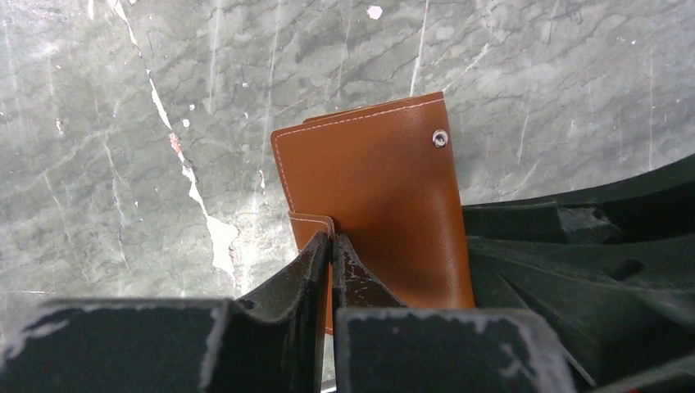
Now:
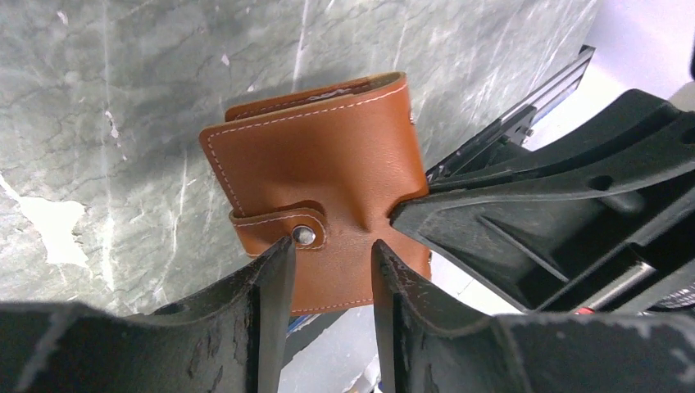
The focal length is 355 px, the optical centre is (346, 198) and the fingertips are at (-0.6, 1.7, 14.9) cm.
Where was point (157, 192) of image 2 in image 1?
[285, 233]
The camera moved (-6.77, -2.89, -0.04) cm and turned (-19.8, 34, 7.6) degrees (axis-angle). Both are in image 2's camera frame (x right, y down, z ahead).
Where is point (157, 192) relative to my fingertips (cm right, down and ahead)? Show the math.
In image 1: (285, 233)
Lens distortion: small
With the camera's turn undone = (285, 233) rotated by (19.8, -34, -7.6) degrees = (-3, 124)
Disparity in x = -3 - 157 = -160 px
Pixels from centre = -3 - 346 = -349 px
Depth = (focal length * move right - pixels from centre * move ahead) / disparity = (355 * (-6.77) - (-349) * (-0.04)) / (-160) = (-2403.35 - 13.96) / (-160) = -2417.31 / (-160) = 15.1 cm
Right of the camera = (x - centre x) * depth / focal length = (157 - 346) * 15.1 / 355 = -8.0 cm
Down from the camera = (y - centre y) * depth / focal length = (192 - 198) * 15.1 / 355 = -0.3 cm
From the fingertips = (right, down, depth) - fingertips = (-8.0, -0.3, 15.1) - (-0.6, 1.7, 14.9) = (-7.4, -2.0, 0.2) cm
Would the fingertips close on that exact spot? no
